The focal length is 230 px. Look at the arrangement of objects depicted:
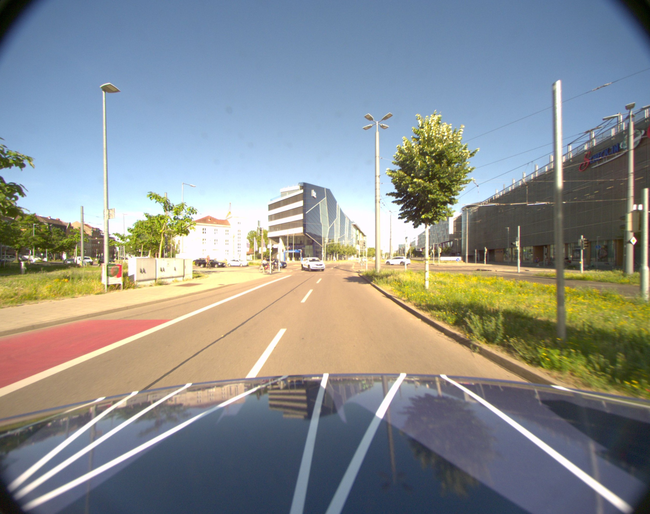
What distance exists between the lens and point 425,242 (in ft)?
26.9

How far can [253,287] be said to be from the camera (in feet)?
43.6

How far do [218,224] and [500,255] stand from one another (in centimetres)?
9598

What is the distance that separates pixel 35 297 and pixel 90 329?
18.8 feet

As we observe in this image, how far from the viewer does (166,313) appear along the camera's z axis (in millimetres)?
7234

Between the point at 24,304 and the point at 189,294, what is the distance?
4.76m

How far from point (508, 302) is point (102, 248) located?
15728 mm

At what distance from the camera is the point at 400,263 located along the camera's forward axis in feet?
137

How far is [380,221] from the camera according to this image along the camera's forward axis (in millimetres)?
17840

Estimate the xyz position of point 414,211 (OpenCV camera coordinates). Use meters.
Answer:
(3.43, -1.86, 8.84)

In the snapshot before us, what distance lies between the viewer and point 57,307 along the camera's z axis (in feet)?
24.3

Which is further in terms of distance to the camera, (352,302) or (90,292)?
(90,292)

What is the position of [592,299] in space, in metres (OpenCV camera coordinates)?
(9.01, 1.35, 7.71)

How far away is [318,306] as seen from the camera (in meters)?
7.80

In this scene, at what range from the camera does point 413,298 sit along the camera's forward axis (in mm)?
7909

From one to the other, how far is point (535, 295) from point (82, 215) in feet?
166

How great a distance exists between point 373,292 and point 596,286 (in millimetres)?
14170

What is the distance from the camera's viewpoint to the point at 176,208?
16339 mm

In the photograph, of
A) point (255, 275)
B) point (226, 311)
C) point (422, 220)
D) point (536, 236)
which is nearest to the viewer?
point (226, 311)

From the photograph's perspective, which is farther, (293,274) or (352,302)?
(293,274)

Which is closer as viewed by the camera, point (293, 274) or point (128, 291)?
point (128, 291)

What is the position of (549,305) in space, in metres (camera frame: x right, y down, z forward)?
(7.28, 1.51, 7.45)

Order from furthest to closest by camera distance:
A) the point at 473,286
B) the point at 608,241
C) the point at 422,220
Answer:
the point at 608,241, the point at 473,286, the point at 422,220
